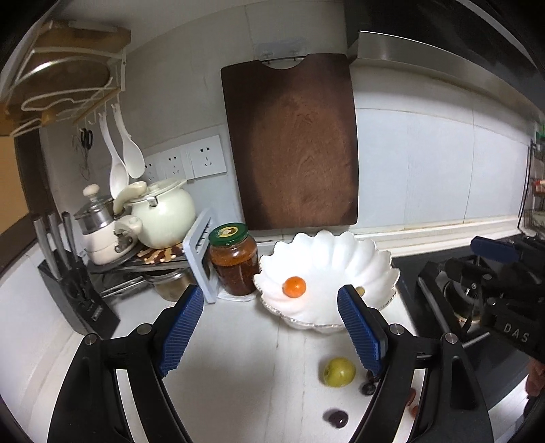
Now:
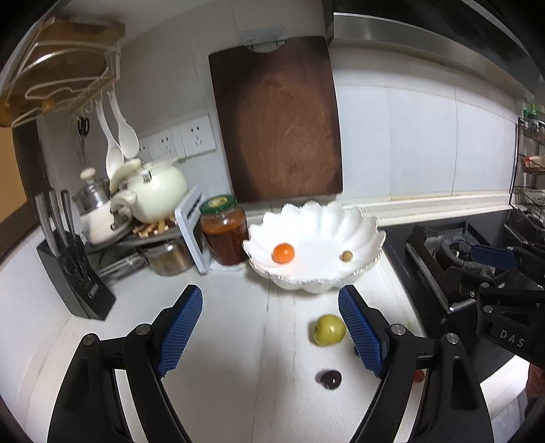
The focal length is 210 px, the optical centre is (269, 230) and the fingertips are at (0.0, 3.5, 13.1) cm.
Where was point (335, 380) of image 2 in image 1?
[342, 420]
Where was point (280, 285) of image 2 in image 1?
[291, 324]
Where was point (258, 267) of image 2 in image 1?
[268, 304]
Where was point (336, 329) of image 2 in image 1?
[346, 373]
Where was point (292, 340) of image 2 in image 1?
[301, 379]
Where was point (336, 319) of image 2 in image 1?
[347, 362]
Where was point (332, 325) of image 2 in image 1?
[343, 369]
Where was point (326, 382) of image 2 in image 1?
[333, 422]
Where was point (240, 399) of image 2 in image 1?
[249, 433]
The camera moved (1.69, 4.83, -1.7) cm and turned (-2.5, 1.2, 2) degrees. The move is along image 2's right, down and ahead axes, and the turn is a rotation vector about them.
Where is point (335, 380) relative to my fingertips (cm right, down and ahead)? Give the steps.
Match in image 1: (342, 420)
Lens distortion: too large to triangulate
Estimated depth ≈ 20.4 cm
Right of the camera ≈ 8.3 cm
Down from the camera ≈ 18.7 cm
From the fingertips = (right, down, depth) − fingertips = (8.3, 18.7, 20.4) − (0.0, 3.5, 13.1) = (8.3, 15.2, 7.3) cm
Between the fingers? no
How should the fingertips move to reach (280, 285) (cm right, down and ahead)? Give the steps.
Match in image 1: (291, 324)
Lens distortion: too large to triangulate
Estimated depth ≈ 33.9 cm
Right of the camera = (x − centre x) × depth ÷ focal length = (280 − 269) × 33.9 ÷ 210 = 1.8 cm
Down from the camera = (y − centre y) × depth ÷ focal length = (285 − 230) × 33.9 ÷ 210 = 8.9 cm
From the fingertips = (right, down, depth) − fingertips = (1.8, 8.9, 33.9) − (0.0, 3.5, 13.1) = (1.8, 5.4, 20.8) cm
Between the fingers? no
